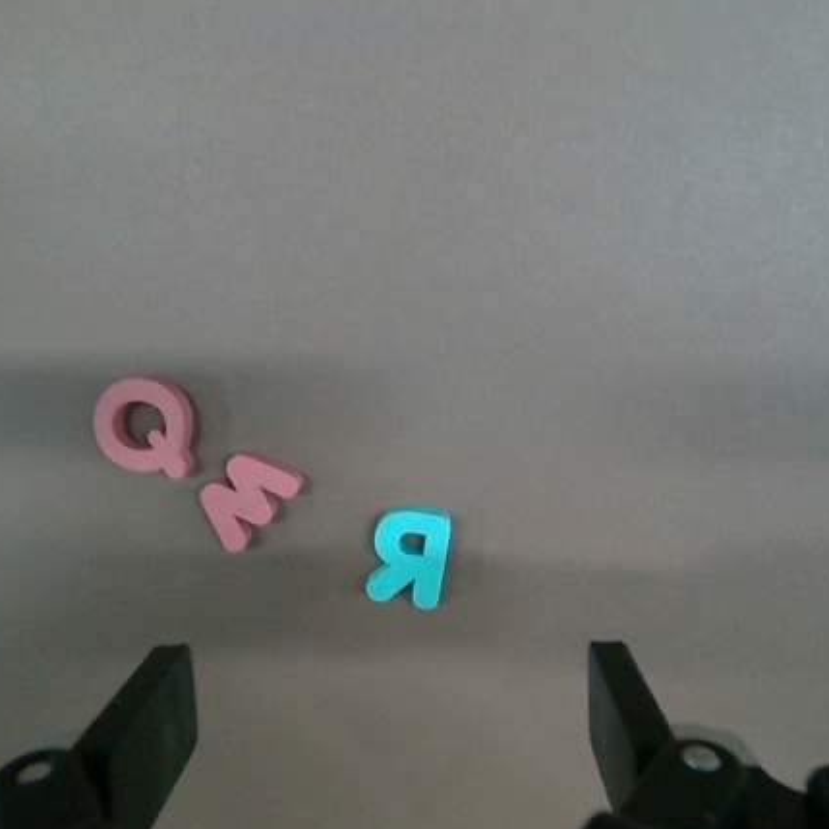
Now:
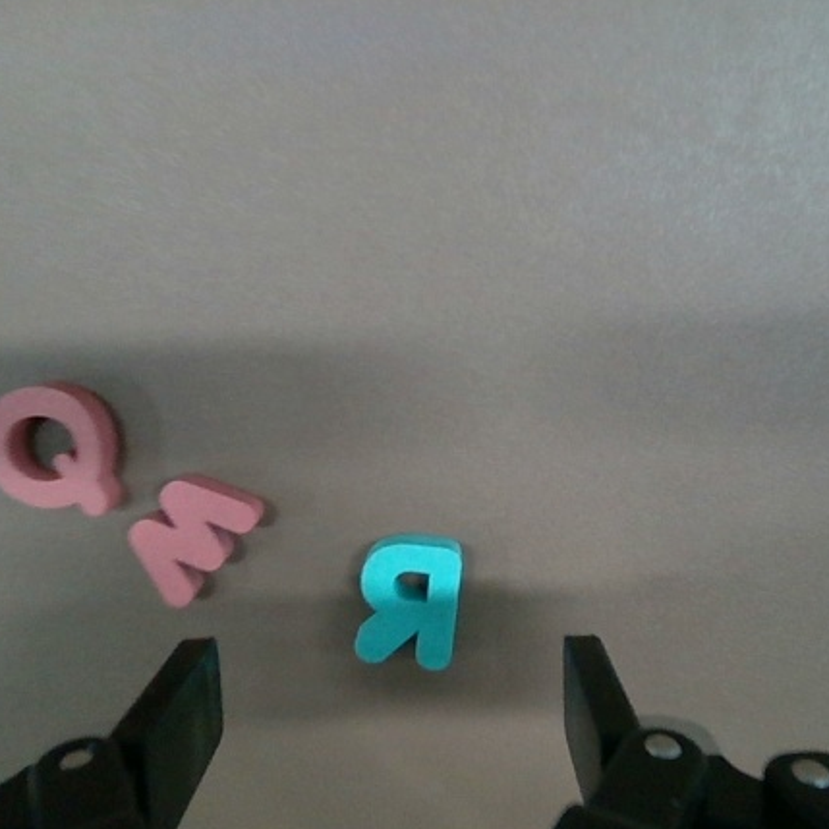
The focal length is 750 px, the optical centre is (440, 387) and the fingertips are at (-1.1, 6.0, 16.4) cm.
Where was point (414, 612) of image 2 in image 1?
[413, 564]
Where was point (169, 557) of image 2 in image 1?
[229, 513]
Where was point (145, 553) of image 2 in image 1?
[211, 509]
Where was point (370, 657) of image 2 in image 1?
[377, 597]
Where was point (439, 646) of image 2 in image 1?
[430, 590]
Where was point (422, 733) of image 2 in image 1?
[413, 659]
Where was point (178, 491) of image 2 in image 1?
[240, 463]
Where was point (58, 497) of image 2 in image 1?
[148, 463]
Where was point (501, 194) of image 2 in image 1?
[495, 257]
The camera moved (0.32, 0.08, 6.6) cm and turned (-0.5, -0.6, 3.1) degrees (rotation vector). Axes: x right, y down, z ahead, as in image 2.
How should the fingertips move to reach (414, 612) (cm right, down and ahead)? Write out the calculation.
Match in image 1: (413, 564)
Lens distortion: small
Without the rotation = (413, 564) rotated by (0.5, 0.6, -3.1) degrees = (430, 558)
Disparity in y = 558 − 612 = -54 px
Pixels from centre = 558 − 387 = 171 px
Depth = (focal length × move down − pixels from centre × move ahead) ÷ disparity = (750 × 0.08 − 171 × 6.6) ÷ (-54) = (60 − 1128.6) ÷ (-54) = -1068.6 ÷ (-54) = 19.8 cm
Right of the camera = (x − centre x) × depth ÷ focal length = (414 − 440) × 19.8 ÷ 750 = -0.7 cm
Down from the camera = (y − centre y) × depth ÷ focal length = (612 − 387) × 19.8 ÷ 750 = 5.9 cm
Offset = (right, down, depth) − fingertips = (-0.7, 5.9, 19.8) − (-1.1, 6.0, 16.4) = (0.4, -0.1, 3.4) cm
Between the fingers? no
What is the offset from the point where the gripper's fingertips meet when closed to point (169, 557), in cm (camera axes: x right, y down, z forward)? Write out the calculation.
Match in image 1: (229, 513)
Lens distortion: small
Without the rotation = (229, 513) rotated by (0.5, 0.6, -3.1) degrees = (245, 517)
Disparity in x = 245 − 169 = 76 px
Pixels from centre = 245 − 440 = -195 px
Depth = (focal length × move right − pixels from centre × move ahead) ÷ disparity = (750 × 0.32 − (-195) × 6.6) ÷ 76 = (240 − (-1287)) ÷ 76 = 1527 ÷ 76 = 20.1 cm
Right of the camera = (x − centre x) × depth ÷ focal length = (169 − 440) × 20.1 ÷ 750 = -7.3 cm
Down from the camera = (y − centre y) × depth ÷ focal length = (557 − 387) × 20.1 ÷ 750 = 4.6 cm
Offset = (right, down, depth) − fingertips = (-7.3, 4.6, 20.1) − (-1.1, 6.0, 16.4) = (-6.2, -1.4, 3.7) cm
Between the fingers? no
